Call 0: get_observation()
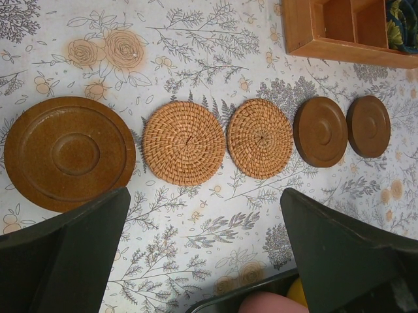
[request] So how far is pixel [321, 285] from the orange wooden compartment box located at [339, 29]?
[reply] 40.6 cm.
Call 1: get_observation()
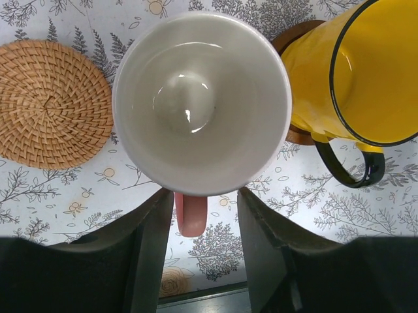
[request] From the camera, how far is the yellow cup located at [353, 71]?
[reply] 22.4 cm.
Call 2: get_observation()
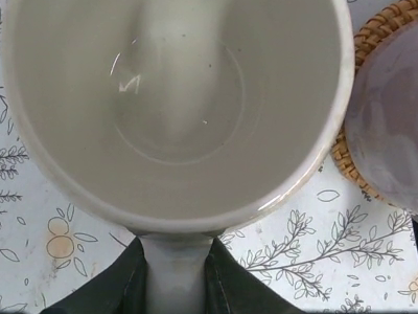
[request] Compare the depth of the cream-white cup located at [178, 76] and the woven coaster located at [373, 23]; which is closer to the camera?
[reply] The cream-white cup.
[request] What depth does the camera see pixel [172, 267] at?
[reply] 11.1 cm.
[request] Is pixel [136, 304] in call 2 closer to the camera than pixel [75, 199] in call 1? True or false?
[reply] True.
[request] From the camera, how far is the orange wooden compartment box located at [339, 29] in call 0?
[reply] 38.2 cm.
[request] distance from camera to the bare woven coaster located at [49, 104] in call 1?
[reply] 19.2 cm.
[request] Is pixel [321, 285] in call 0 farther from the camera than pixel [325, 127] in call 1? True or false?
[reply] False.
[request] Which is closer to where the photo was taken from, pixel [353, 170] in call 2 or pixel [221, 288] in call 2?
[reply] Pixel [221, 288] in call 2.
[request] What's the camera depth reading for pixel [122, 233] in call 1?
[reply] 8.1 cm.
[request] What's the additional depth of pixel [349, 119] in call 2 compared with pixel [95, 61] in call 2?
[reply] 4.5 cm.
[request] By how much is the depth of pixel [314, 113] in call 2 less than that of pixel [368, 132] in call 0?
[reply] 33.5 cm.
